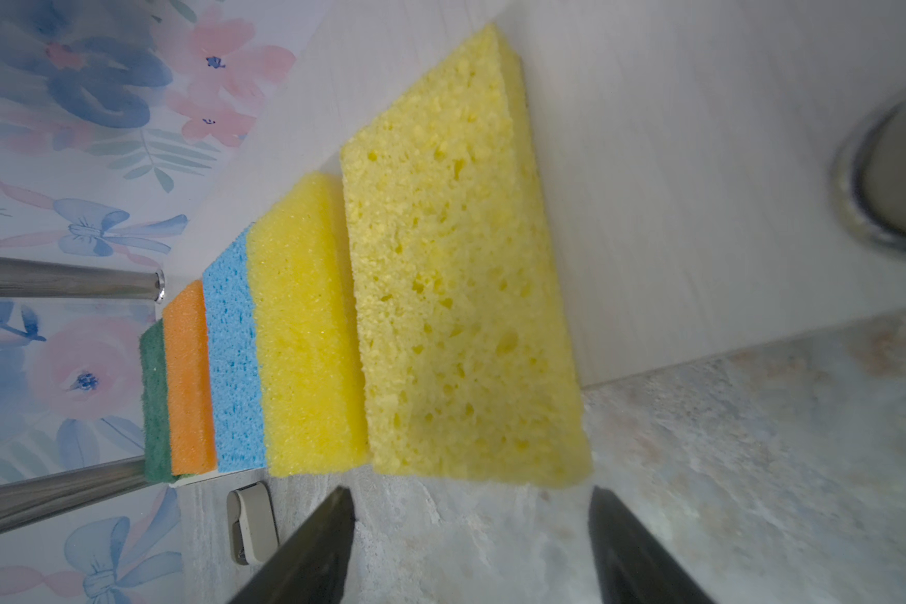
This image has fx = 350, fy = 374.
Q1. To stop the pale yellow sponge near (474, 406) from being pushed sideways into the orange sponge near (184, 320), which side of the pale yellow sponge near (474, 406) should a stopper go on, left or right, as the camera sees it?
A1. Left.

Q2. Does `assert z(the pale yellow sponge near (474, 406)) >= z(the blue sponge near (236, 393))` pass, with z the distance along the camera's optical axis?
A2. No.

Q3. Reading the camera's view from left to right, is the gripper reached before the blue sponge near (236, 393)?
A3. No.

Q4. To help someone find the dark green sponge near (153, 345), should I tell them to look right of the pale yellow sponge near (474, 406) in the image?
A4. No.

Q5. In the OpenGL convention, where the camera looks down the negative z axis, which object has a z value nearer to zero, the blue sponge near (236, 393) or the pale yellow sponge near (474, 406)?
A5. The pale yellow sponge.

